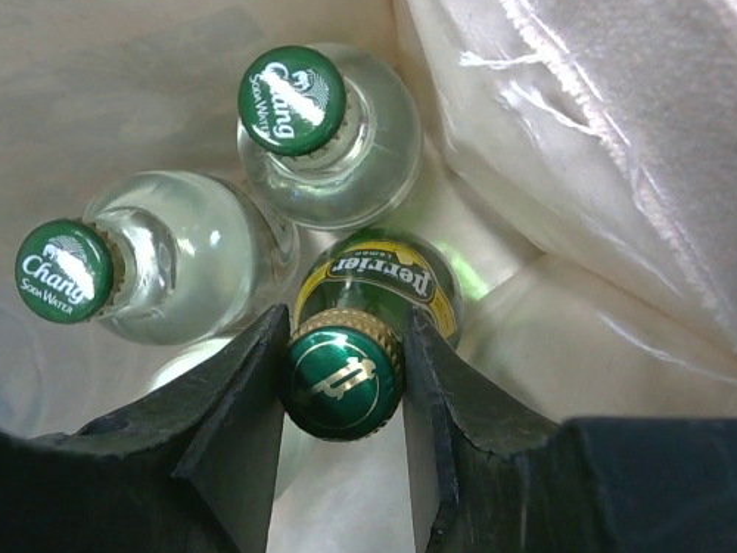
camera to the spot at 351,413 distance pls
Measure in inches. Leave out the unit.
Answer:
3.2
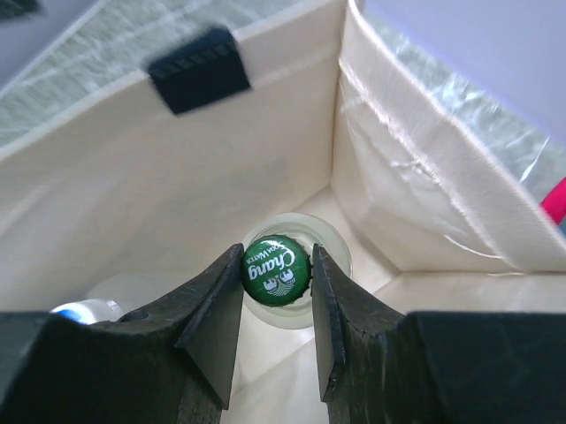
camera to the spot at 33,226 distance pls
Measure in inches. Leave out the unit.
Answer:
6.4
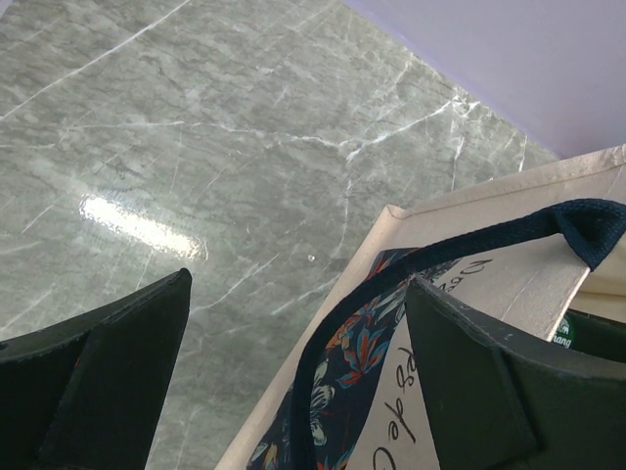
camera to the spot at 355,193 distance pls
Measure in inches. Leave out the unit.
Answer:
16.0
